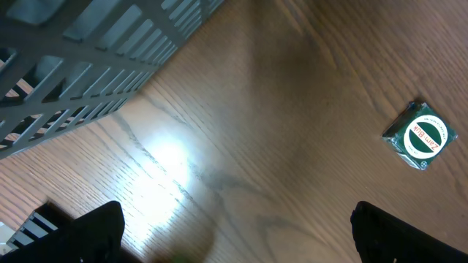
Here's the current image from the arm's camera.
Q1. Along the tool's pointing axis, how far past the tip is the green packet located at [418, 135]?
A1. 199 millimeters from the fingertips.

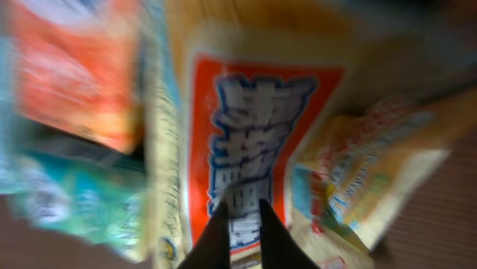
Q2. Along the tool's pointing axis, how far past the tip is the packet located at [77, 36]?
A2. 20 millimeters from the fingertips.

